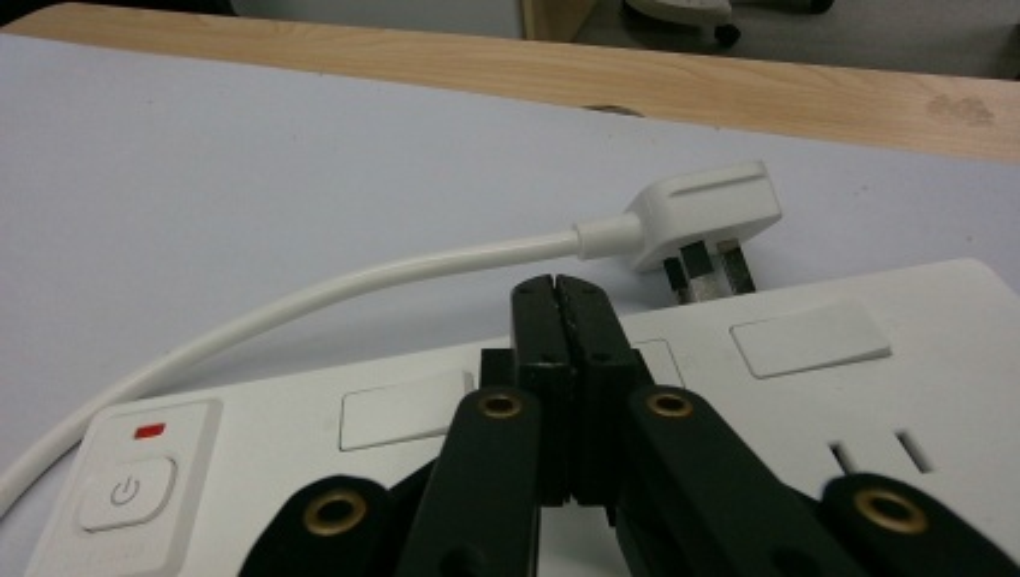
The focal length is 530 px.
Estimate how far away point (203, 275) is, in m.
0.186
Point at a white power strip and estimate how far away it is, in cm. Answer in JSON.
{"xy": [855, 371], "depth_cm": 10.7}
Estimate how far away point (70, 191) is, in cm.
23.3
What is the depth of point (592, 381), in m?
0.075
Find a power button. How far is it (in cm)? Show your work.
Location: (128, 491)
Opposite edges: (84, 502), (171, 486)
Span in the image = √((171 - 84)² + (502 - 486)²) = 88 px
Physical span ≈ 1.9 cm
Distance from the camera = focal length × physical span / span in the image = 530 × 1.9 / 88 = 11.4 cm
